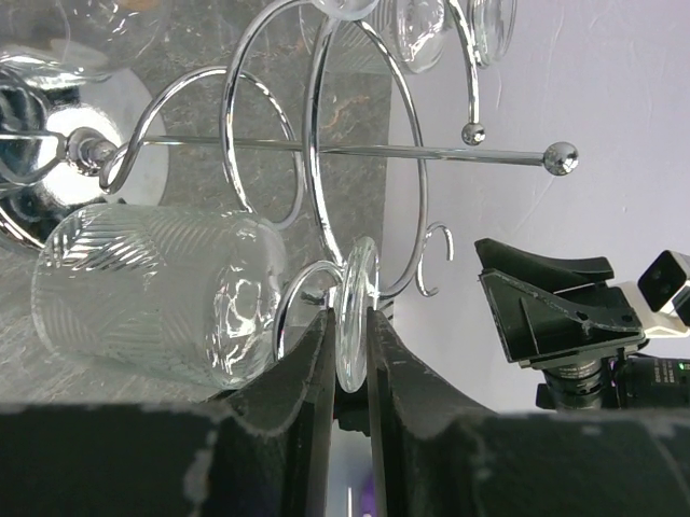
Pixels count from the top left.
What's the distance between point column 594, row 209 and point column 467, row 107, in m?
approx 0.257 m
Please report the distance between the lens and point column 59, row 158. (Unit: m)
I'd estimate 0.296 m.
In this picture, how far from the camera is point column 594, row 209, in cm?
Maybe 70.3 cm.
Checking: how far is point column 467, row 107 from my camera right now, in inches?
It's about 29.8 in away.
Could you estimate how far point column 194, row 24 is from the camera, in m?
Roughly 0.396 m from the viewpoint.
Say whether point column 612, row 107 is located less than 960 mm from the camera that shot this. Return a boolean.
True
